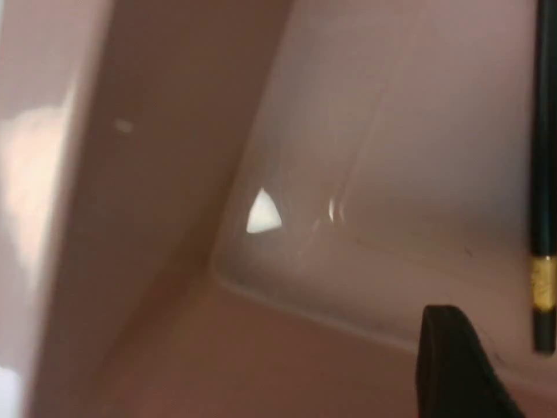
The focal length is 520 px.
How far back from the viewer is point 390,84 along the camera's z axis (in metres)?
0.170

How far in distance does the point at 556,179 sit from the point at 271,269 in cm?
10.1

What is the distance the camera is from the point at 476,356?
0.091m

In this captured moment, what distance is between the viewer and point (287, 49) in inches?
6.67

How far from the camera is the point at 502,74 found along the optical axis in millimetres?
167

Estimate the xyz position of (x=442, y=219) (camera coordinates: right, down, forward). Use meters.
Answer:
(0.057, 0.004, 0.179)

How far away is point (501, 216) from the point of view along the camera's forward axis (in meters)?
0.177

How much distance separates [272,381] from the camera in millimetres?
157

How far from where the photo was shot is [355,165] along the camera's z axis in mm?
177

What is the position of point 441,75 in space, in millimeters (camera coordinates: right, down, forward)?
(53, -44, 169)

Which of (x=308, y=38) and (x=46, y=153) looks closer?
(x=46, y=153)

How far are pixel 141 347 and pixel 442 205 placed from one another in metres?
0.107

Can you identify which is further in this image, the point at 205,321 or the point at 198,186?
the point at 205,321

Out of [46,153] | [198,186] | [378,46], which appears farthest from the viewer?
[378,46]

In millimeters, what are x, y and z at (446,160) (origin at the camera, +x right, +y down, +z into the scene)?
(57, -16, 175)

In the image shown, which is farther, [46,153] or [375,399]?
[375,399]

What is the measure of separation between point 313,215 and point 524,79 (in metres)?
0.083

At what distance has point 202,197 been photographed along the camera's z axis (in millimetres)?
152

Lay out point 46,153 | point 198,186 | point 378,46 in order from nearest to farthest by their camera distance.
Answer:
point 46,153 < point 198,186 < point 378,46

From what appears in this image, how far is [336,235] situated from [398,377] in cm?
5.2

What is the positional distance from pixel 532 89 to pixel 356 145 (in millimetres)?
60

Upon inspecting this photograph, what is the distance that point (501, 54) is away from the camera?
166mm

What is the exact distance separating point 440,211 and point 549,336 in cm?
5.9
